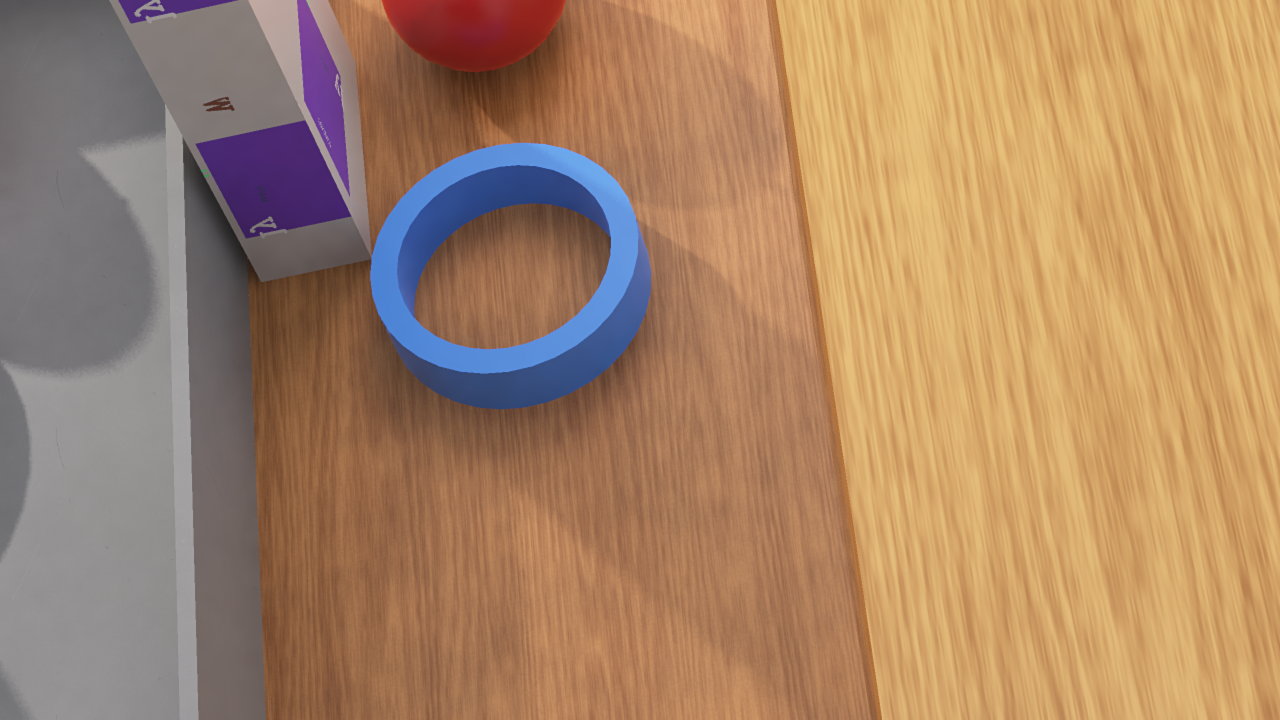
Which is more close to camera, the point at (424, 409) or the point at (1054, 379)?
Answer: the point at (424, 409)
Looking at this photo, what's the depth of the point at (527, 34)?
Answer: 110.4 cm
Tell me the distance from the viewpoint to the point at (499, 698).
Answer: 100.0 cm
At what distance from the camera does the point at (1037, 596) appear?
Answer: 168.9 cm
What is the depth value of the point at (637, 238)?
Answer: 105.6 cm
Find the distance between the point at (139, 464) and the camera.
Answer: 107.2 cm
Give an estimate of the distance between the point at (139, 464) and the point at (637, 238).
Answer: 19.1 cm
